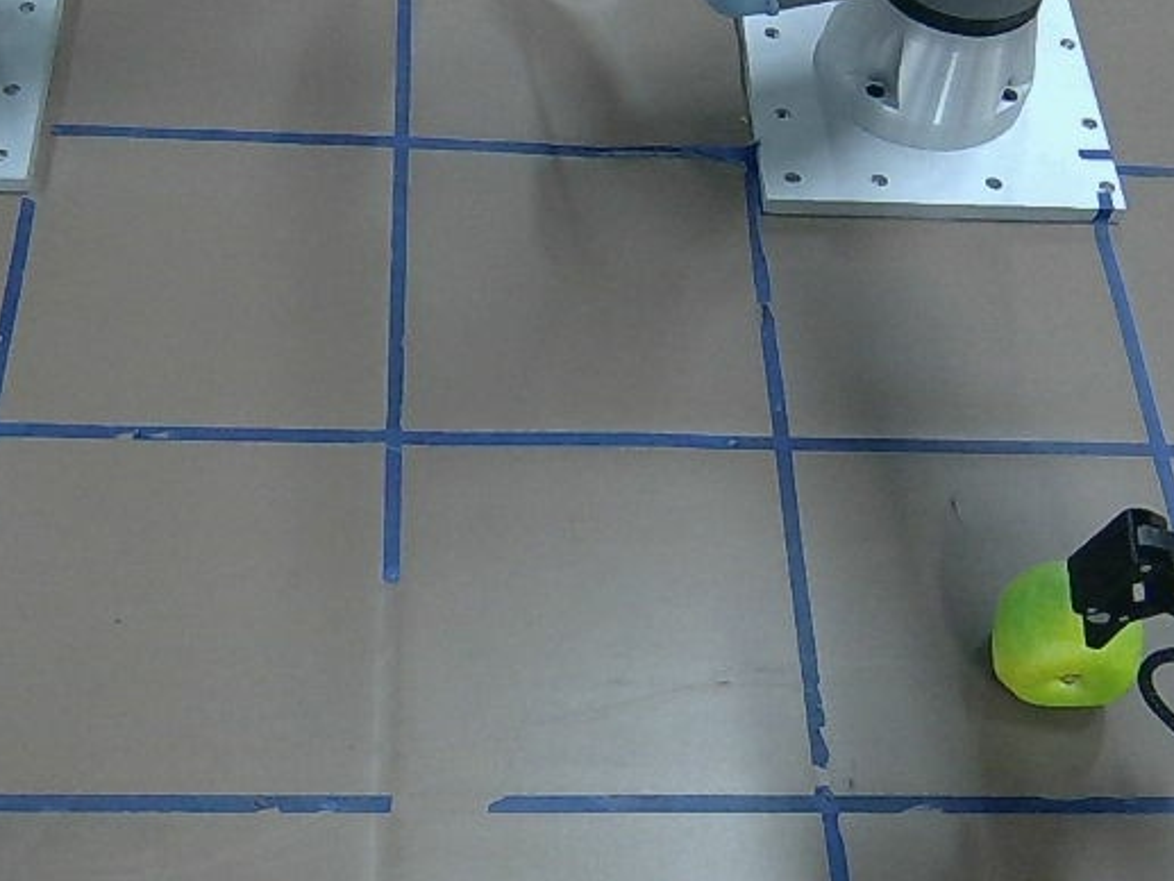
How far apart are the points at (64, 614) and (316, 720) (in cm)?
16.2
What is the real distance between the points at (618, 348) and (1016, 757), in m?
0.349
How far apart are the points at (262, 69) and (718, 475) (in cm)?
45.3
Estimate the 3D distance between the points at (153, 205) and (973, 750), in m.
0.626
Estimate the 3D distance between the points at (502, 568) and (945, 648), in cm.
26.0
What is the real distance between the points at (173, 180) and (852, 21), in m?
0.475
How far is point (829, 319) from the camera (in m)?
1.036
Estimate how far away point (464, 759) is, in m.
0.865
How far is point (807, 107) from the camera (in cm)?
110.3
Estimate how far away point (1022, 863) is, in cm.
85.5
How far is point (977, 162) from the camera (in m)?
1.089
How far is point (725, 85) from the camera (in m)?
1.130
